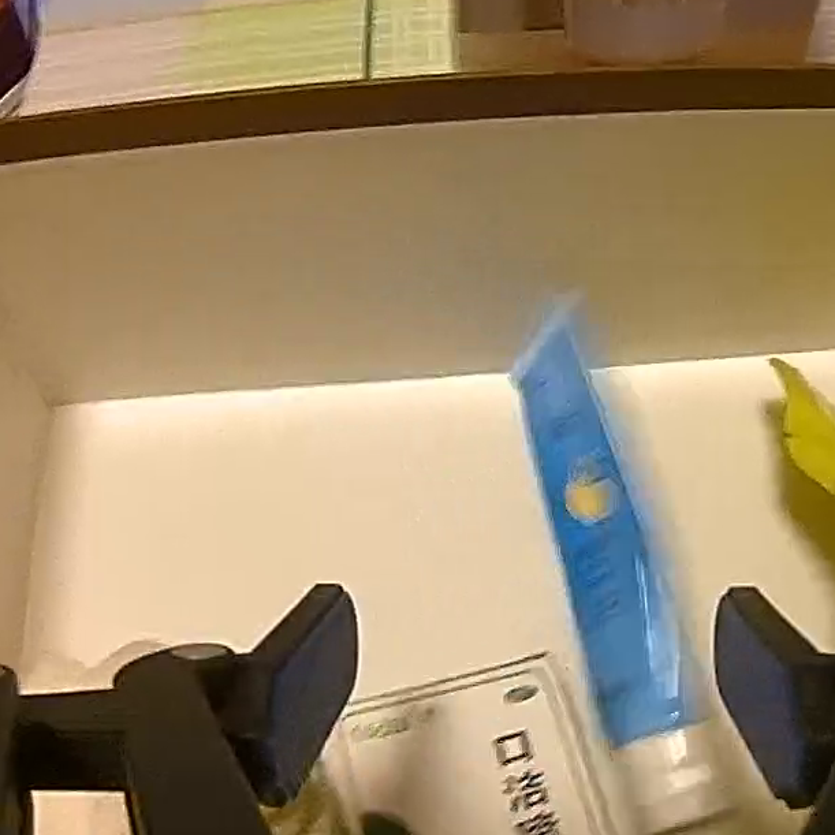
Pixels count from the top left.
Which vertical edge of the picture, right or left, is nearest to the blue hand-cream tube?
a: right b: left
a
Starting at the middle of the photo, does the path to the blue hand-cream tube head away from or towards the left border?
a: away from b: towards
a
